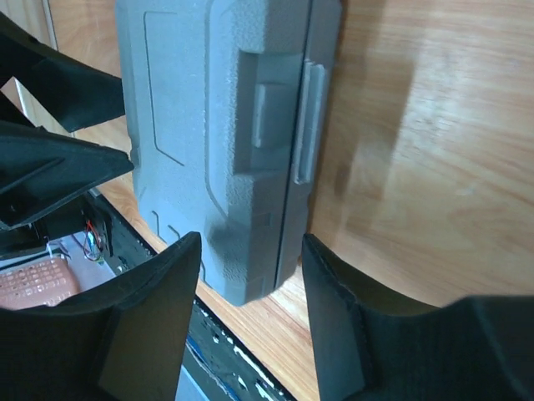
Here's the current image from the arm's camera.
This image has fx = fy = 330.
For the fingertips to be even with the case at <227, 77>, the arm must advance 2.6 cm.
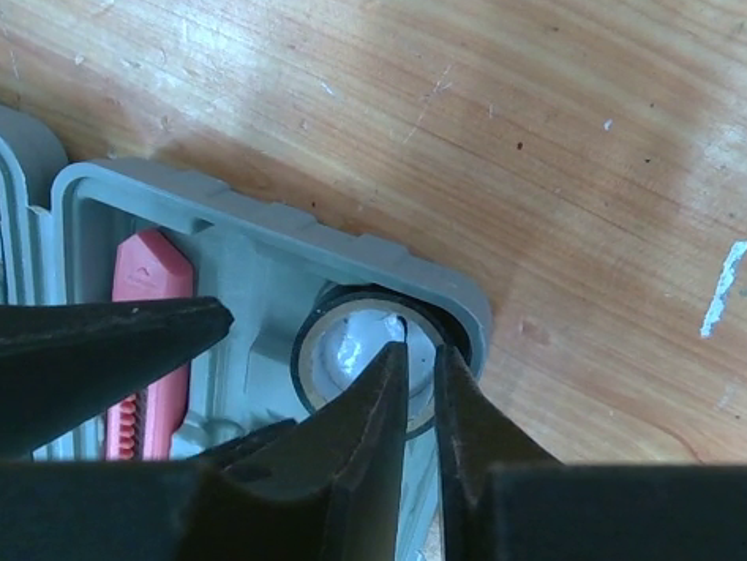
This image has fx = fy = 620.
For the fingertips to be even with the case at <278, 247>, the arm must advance 1.9 cm.
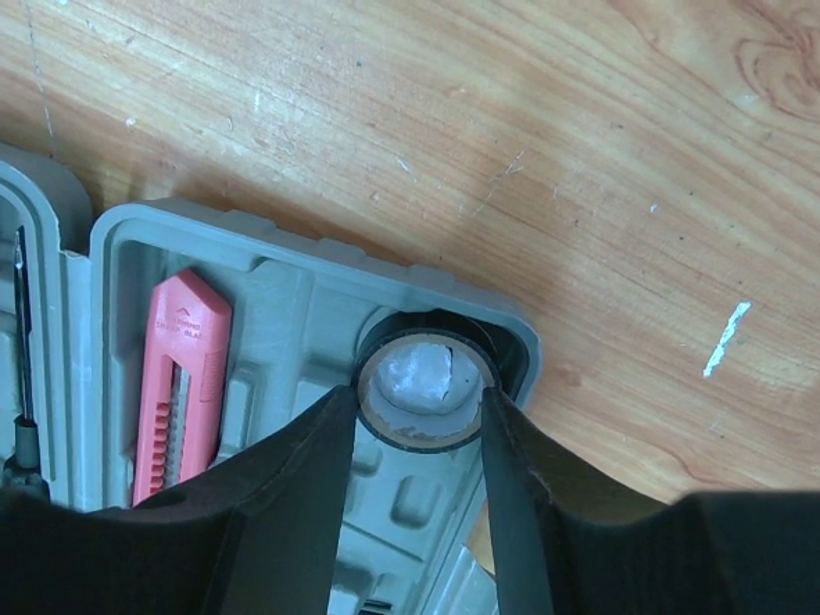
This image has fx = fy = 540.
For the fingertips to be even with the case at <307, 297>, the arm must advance 2.9 cm.
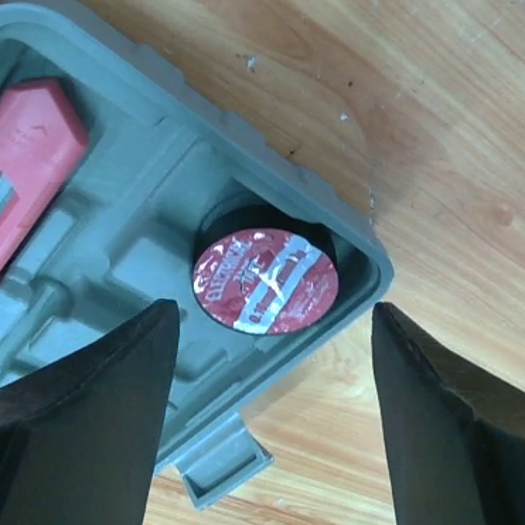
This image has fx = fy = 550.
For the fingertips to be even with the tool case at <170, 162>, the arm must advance 3.4 cm.
